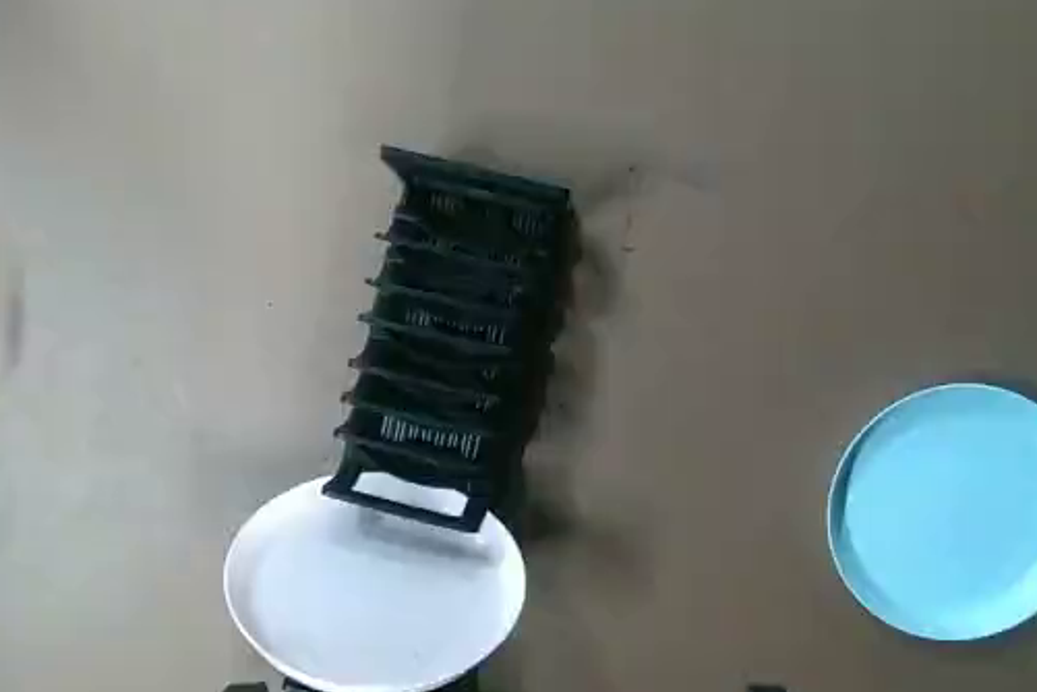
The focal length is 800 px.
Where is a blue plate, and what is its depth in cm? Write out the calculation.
Location: (961, 492)
Edges: (960, 384), (960, 639)
Apparent size = 639 − 384 = 255 px
Real size ≈ 18.4 cm
Distance from the camera = focal length × real size / apparent size = 800 × 18.4 / 255 = 57.7 cm
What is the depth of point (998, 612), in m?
0.573
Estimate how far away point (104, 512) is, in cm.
60.0
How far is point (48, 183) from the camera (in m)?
0.573
